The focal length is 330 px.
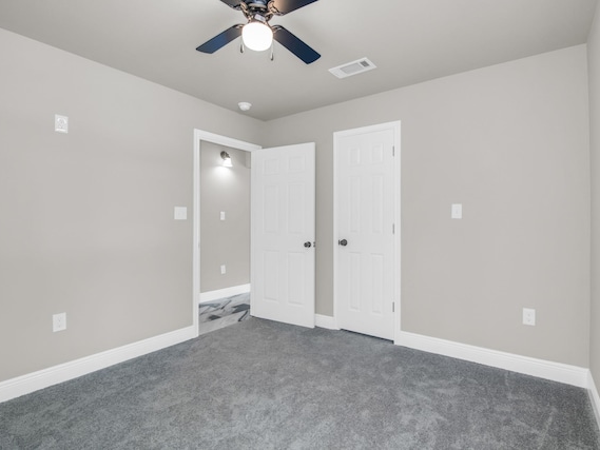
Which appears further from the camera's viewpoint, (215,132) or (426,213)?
(215,132)

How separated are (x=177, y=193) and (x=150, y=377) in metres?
1.65

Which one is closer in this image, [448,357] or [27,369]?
[27,369]

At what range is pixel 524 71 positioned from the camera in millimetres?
2500

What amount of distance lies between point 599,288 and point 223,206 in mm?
4416

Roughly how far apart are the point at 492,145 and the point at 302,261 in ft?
7.14

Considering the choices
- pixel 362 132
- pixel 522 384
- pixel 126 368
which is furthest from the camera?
pixel 362 132

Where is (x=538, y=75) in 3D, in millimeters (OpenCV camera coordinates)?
(1812, -1138, 2443)

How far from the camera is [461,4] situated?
6.25 feet

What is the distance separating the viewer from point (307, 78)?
2.94 metres

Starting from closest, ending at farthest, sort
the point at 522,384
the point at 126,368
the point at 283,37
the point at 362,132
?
the point at 283,37 < the point at 522,384 < the point at 126,368 < the point at 362,132

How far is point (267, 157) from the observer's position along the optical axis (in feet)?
13.1

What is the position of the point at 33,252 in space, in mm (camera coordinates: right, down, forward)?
(-1872, 192, 2409)

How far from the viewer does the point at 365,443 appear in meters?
1.75

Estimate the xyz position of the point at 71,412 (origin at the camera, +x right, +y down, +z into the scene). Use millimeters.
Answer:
(-1417, 1165, 2117)

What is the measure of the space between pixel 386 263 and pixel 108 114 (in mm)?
2801

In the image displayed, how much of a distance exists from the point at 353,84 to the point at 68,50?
7.52 ft

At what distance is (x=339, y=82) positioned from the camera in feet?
9.91

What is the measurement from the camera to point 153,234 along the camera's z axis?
10.2 ft

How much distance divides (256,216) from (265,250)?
0.43 m

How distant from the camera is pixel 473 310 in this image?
2.74 metres

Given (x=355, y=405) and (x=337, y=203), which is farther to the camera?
(x=337, y=203)

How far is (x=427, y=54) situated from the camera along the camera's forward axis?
248 cm
